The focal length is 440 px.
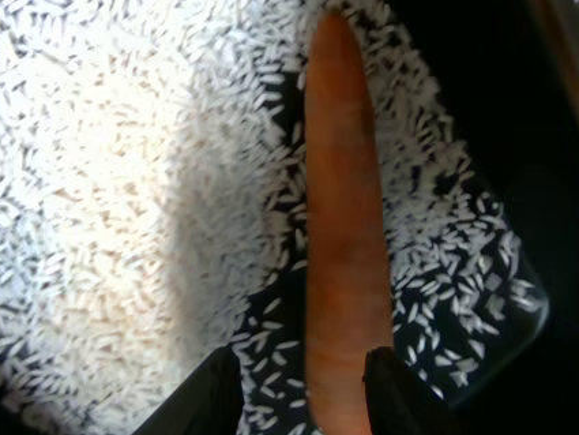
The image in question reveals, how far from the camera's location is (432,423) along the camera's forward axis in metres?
0.06

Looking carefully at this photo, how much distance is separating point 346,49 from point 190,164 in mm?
57

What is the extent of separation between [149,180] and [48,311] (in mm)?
49

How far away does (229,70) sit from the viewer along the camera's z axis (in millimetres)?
129

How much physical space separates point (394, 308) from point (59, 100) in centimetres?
12.5

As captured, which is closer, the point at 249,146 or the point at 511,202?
the point at 249,146

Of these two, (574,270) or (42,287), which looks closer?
(42,287)

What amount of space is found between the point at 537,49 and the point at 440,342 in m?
0.11

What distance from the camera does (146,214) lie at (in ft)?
0.43

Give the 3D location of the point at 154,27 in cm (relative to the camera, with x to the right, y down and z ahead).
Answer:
(-3.7, -5.2, 12.2)

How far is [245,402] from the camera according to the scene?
15.3cm

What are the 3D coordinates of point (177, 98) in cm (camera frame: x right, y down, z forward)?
(-3.2, -3.4, 12.7)

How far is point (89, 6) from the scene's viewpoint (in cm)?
11.7

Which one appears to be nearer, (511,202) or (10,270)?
(10,270)

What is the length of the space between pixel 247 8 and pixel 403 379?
106 mm

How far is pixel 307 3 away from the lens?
0.13 meters

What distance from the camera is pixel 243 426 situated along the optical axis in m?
0.15

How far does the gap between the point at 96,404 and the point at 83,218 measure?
0.06 m

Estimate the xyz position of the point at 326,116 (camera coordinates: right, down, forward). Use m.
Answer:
(0.011, -0.029, 0.127)

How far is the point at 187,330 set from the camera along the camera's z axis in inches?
5.62

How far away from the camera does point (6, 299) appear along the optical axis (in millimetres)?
127
